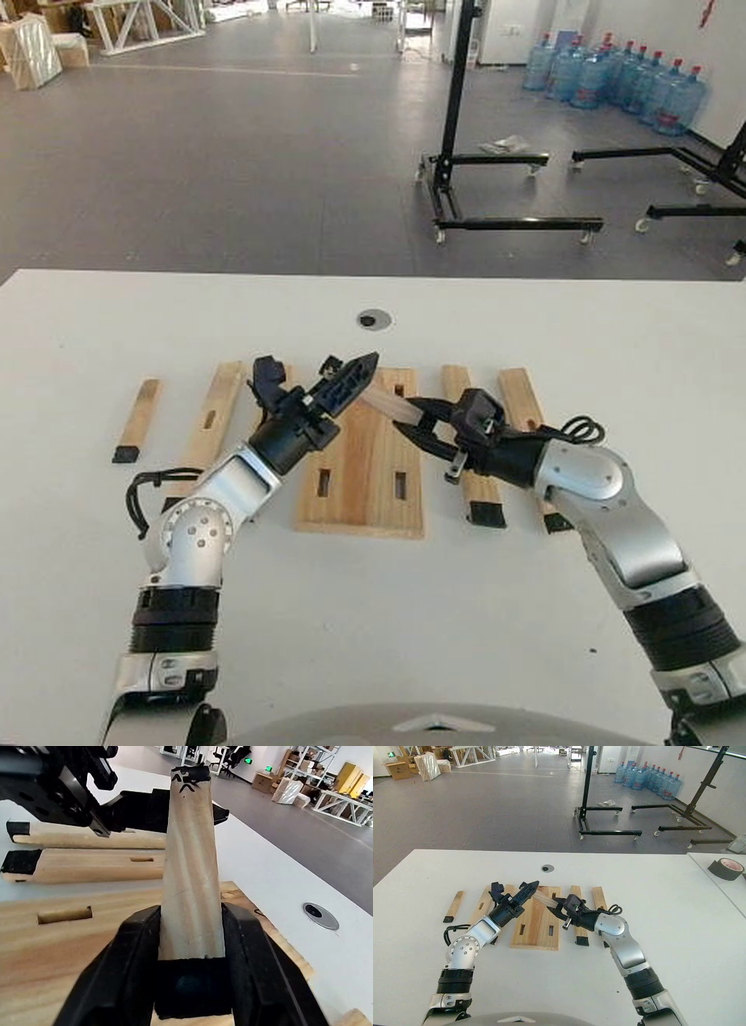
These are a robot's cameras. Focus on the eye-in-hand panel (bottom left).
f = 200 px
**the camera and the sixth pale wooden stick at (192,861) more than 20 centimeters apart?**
no

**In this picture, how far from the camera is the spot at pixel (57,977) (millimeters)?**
130 millimeters from the camera.

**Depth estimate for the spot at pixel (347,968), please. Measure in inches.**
It's 9.7 inches away.

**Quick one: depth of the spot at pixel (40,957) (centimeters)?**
Looks like 13.5 centimeters.

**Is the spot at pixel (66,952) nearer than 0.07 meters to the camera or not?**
no

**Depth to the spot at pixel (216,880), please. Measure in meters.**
The depth is 0.101 meters.

